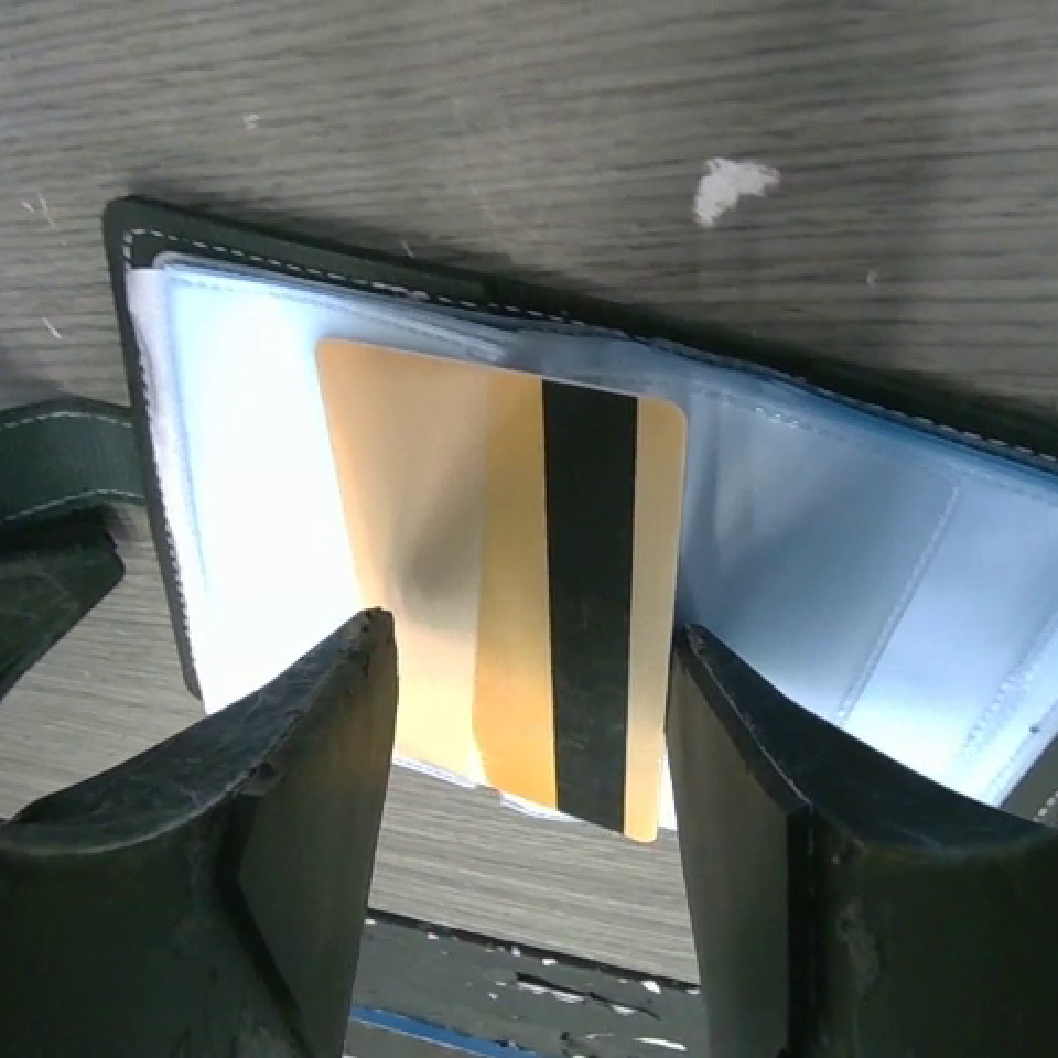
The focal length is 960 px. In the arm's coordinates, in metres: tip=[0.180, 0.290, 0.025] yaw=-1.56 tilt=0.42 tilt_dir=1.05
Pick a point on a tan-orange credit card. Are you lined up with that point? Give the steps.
Tan-orange credit card: at (512, 472)
Where the gripper would land: (533, 630)
Offset right in the image ~ -0.004 m
Offset up in the image ~ 0.029 m
Image right, in the arm's axes = (cos(yaw), sin(yaw)) = (cos(-1.56), sin(-1.56)) = (0.011, -1.000)
Image up, in the arm's axes = (-sin(yaw), cos(yaw)) = (1.000, 0.011)
Move = offset right * image right + offset up * image up = -0.004 * (0.011, -1.000) + 0.029 * (1.000, 0.011) = (0.029, 0.004) m
Goal = tip + move = (0.180, 0.290) + (0.029, 0.004) = (0.209, 0.294) m
Distance to move = sqrt(0.029**2 + 0.004**2) = 0.029 m
Lined up (within 0.02 m)? 0.029 >= 0.02, so no
